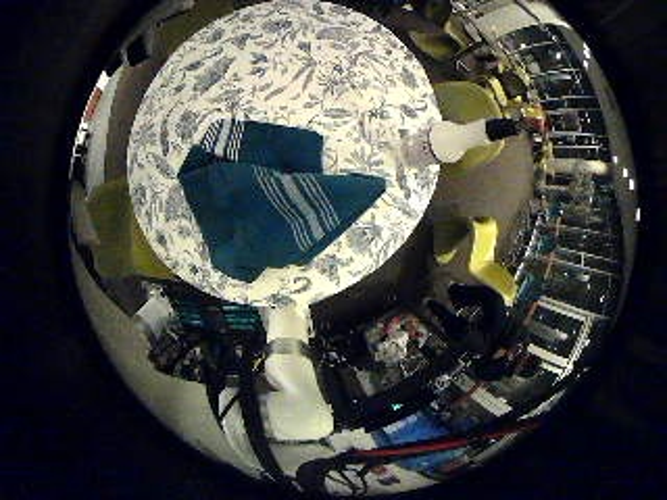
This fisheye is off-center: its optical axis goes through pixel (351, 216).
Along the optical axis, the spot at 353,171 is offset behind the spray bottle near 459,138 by 11.8 centimeters.
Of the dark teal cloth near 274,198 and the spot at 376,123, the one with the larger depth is the spot at 376,123.
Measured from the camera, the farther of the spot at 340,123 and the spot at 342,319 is the spot at 342,319.
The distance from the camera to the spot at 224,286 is 25.8 centimeters.
